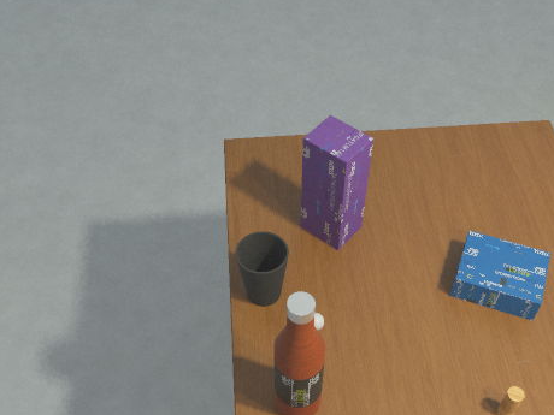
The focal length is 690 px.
Which is nearer in depth, the box at pixel x=334, y=181 or the bottle at pixel x=299, y=361?
1) the box
2) the bottle
Answer:
2) the bottle
Which is nearer in depth, the cup at pixel x=263, y=259 or the spot at pixel x=155, y=42?
1) the cup at pixel x=263, y=259
2) the spot at pixel x=155, y=42
Answer:
1) the cup at pixel x=263, y=259
Which is nearer in depth, the spot at pixel x=271, y=292 or the spot at pixel x=376, y=171?
1) the spot at pixel x=376, y=171
2) the spot at pixel x=271, y=292
Answer:
2) the spot at pixel x=271, y=292
Which is nearer in depth, the spot at pixel x=280, y=77 or the spot at pixel x=318, y=339?
1) the spot at pixel x=318, y=339
2) the spot at pixel x=280, y=77
Answer:
1) the spot at pixel x=318, y=339
Which is nearer in depth, the spot at pixel x=506, y=55 or the spot at pixel x=294, y=389?
1) the spot at pixel x=294, y=389
2) the spot at pixel x=506, y=55
Answer:
1) the spot at pixel x=294, y=389
Estimate the true distance between the spot at pixel x=376, y=171 and the spot at pixel x=506, y=55.
1) 1.672 metres
2) 3.579 metres
Answer:
1) 1.672 metres
Not the pixel distance, the real one: how far is the bottle at pixel x=299, y=361 from the cup at pixel x=263, y=259?
1) 0.251 metres
2) 0.178 metres
3) 0.127 metres
Answer:
1) 0.251 metres
If I drew a straight line from the box at pixel x=334, y=181 to the spot at pixel x=271, y=292, how long would it be?
1) 0.384 metres
2) 0.179 metres
Answer:
2) 0.179 metres
